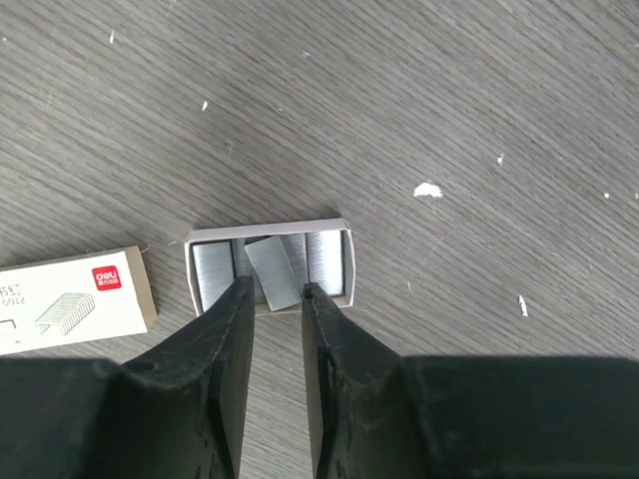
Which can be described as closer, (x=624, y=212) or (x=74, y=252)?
(x=74, y=252)

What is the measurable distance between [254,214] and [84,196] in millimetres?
60

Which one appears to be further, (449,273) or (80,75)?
(449,273)

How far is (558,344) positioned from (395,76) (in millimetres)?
130

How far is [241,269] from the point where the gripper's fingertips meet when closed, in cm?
1.5

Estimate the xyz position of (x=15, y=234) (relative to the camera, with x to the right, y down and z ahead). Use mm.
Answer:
(-109, -2, 145)

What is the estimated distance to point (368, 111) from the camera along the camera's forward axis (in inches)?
5.81

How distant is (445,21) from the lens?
0.465ft

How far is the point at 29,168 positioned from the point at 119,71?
0.046m

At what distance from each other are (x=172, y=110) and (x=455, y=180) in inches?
4.00

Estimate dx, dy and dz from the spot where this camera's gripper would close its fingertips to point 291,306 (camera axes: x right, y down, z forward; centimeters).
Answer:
(0.5, 0.7, 0.9)

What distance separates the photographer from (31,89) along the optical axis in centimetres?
13.1

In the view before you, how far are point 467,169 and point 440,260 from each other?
0.116ft

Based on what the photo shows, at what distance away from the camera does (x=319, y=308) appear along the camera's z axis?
0.373 feet

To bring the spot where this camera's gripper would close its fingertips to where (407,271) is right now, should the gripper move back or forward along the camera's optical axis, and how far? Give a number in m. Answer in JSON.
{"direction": "forward", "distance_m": 0.020}

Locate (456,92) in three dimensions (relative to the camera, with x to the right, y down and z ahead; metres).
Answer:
(0.046, -0.050, 0.149)

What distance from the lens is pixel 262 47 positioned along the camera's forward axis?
0.449 feet

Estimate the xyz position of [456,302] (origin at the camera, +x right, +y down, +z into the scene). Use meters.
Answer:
(0.054, 0.025, 0.175)

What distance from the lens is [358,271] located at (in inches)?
6.53

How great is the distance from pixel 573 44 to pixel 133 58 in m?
0.144

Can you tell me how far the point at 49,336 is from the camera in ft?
0.468

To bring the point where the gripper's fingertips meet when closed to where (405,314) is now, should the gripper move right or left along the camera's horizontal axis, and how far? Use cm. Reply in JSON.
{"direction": "right", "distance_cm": 4.9}

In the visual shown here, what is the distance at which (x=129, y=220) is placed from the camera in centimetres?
14.9

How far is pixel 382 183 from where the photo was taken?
15.6 cm

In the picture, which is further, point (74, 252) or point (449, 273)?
point (449, 273)
